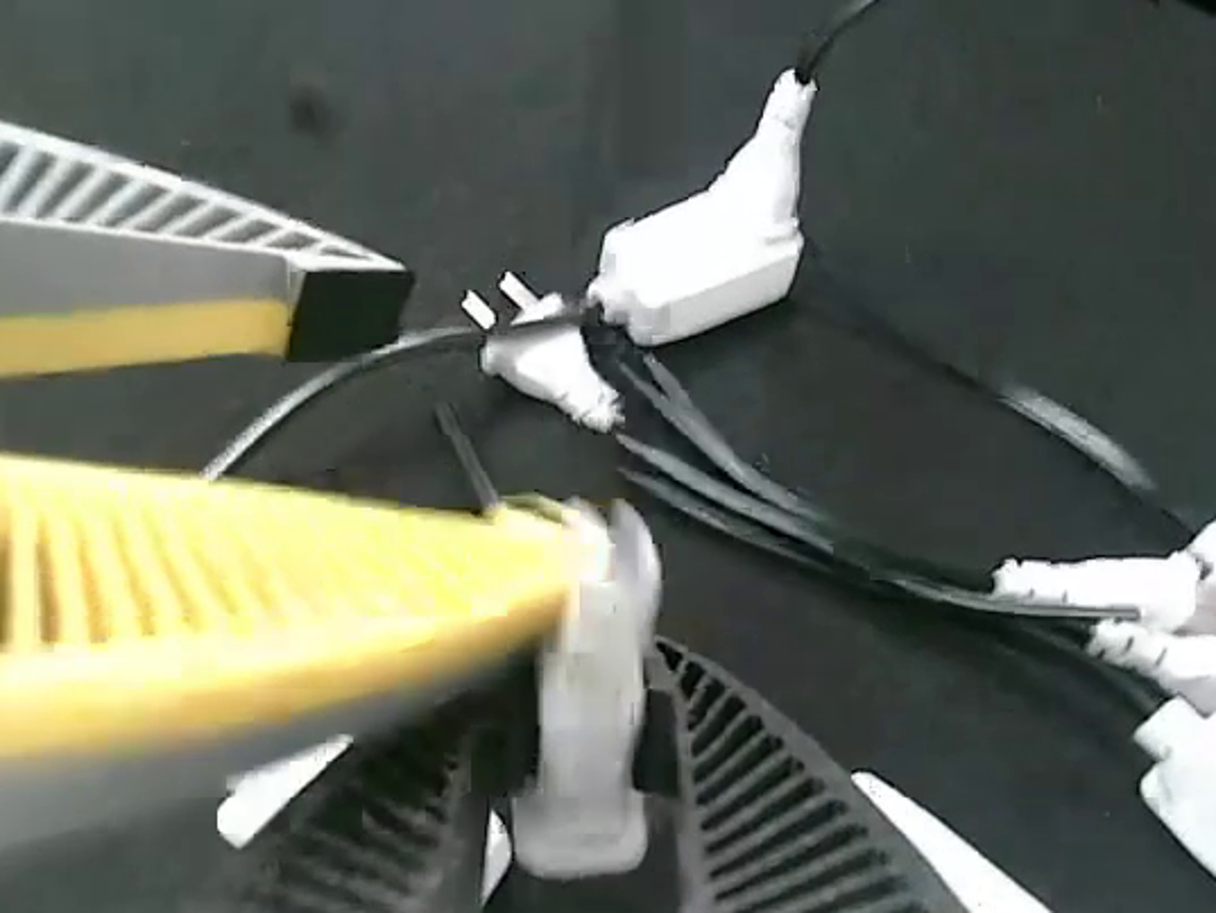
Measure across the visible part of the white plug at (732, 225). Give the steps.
True size ≈ 3.3 cm
Edges: (701, 190), (788, 288)
Apparent size = √((788 - 701)² + (288 - 190)²) = 131 px
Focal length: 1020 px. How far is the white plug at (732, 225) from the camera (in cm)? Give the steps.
Depth = focal length × true size / apparent size = 1020 × 3.3 / 131 = 25.7 cm
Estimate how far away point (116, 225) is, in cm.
10.4
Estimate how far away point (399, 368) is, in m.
0.252
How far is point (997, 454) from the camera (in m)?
0.253
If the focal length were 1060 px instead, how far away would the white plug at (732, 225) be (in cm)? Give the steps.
Depth = focal length × true size / apparent size = 1060 × 3.3 / 131 = 26.7 cm
